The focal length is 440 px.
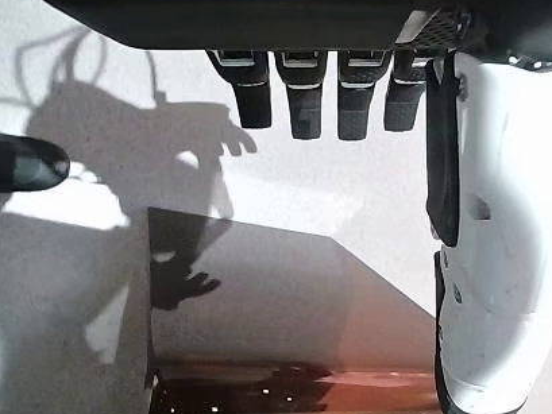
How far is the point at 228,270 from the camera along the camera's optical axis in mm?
483

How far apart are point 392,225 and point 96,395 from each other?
51.0 centimetres

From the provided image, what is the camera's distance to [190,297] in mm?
397

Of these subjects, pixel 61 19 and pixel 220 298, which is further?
pixel 61 19

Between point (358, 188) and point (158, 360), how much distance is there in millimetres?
507

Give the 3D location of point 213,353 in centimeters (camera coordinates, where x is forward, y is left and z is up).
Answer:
(31.8, 4.2, -10.0)

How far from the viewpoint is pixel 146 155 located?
0.641m

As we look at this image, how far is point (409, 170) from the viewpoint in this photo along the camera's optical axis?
77.0 centimetres

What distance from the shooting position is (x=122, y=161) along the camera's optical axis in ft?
2.079

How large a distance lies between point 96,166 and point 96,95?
0.095 m

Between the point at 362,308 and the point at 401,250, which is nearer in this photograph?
the point at 362,308

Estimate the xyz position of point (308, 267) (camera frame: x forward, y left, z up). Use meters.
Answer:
(0.556, -0.039, -0.076)

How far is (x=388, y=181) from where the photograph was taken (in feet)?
2.491

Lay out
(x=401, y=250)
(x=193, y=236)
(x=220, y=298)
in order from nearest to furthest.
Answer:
(x=220, y=298) → (x=193, y=236) → (x=401, y=250)

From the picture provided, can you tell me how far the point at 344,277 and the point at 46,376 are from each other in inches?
16.31

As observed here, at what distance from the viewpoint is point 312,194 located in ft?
2.366

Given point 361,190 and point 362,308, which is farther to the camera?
point 361,190

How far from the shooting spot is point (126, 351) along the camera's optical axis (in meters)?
0.670

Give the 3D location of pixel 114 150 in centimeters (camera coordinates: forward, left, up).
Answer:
(62.9, 21.9, 7.8)

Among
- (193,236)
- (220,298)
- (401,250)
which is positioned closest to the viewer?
(220,298)

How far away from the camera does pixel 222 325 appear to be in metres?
0.359

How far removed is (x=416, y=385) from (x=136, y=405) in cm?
47.1

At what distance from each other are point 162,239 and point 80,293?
0.572 ft
